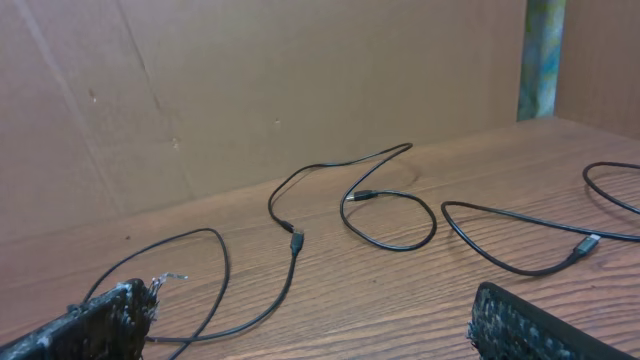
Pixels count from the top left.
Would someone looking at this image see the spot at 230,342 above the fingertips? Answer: No
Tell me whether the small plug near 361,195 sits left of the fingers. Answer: No
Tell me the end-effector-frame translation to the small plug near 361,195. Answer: Right by 6.6 cm, down by 16.3 cm and forward by 37.7 cm
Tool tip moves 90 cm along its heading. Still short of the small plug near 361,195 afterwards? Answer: No
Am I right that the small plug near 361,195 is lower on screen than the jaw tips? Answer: No
